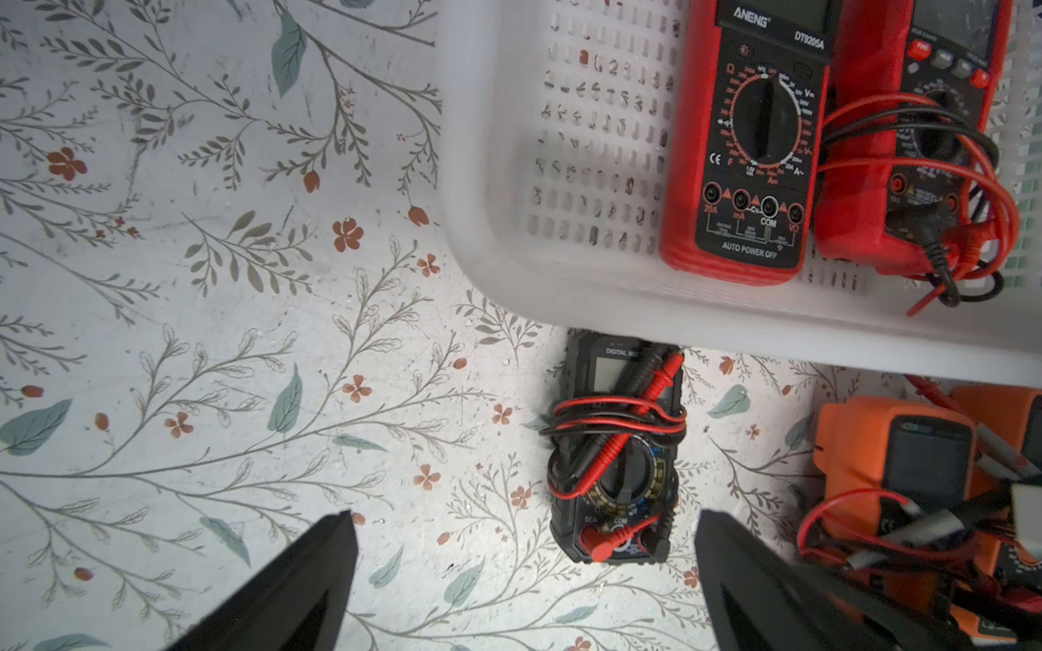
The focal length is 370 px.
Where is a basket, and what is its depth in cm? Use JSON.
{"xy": [559, 80], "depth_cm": 21.6}
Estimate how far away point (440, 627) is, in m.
0.217
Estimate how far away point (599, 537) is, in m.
0.186
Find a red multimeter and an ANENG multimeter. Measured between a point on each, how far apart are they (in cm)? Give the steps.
Red multimeter: at (928, 48), depth ≈ 20.0 cm
ANENG multimeter: at (757, 55), depth ≈ 20.3 cm
Offset across the image ≈ 9.1 cm
Depth offset = 20.3 - 20.0 = 0.3 cm
Distance = sqrt(offset across the image^2 + depth offset^2) = sqrt(9.1^2 + 0.3^2) = 9.1 cm
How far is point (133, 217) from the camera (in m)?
0.181
